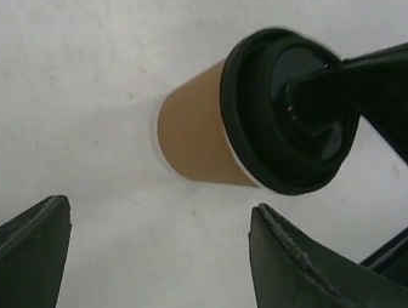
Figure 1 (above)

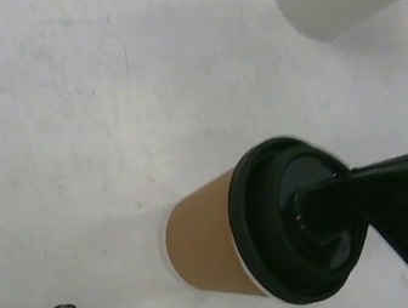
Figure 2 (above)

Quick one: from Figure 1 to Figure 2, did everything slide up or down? down
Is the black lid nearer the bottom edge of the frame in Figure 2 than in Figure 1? yes
